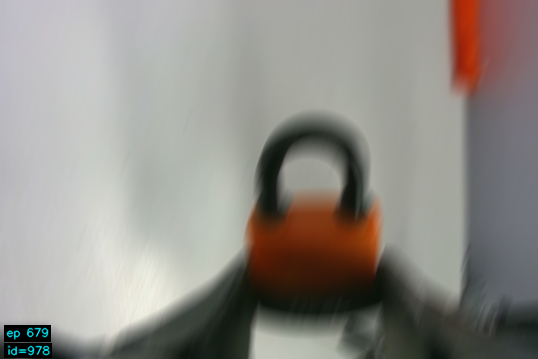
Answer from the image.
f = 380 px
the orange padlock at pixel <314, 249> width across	41 millimetres
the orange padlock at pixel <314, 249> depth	118 millimetres
